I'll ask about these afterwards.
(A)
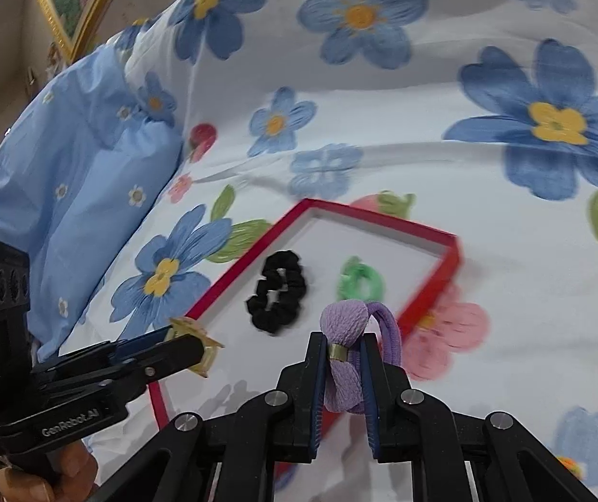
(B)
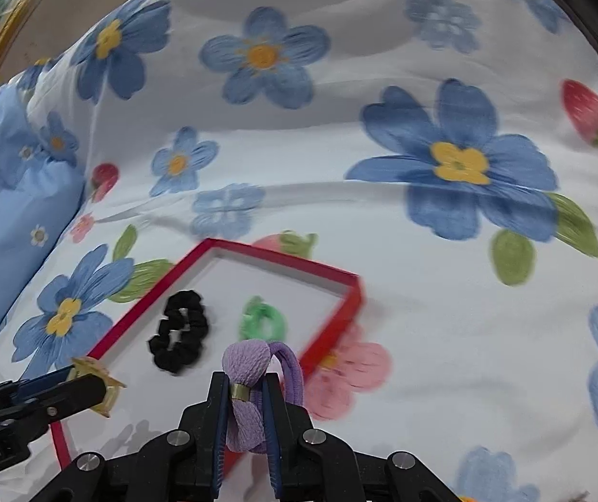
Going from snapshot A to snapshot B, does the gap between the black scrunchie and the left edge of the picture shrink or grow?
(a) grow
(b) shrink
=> (b)
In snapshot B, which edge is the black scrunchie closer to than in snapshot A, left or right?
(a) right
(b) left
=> (b)
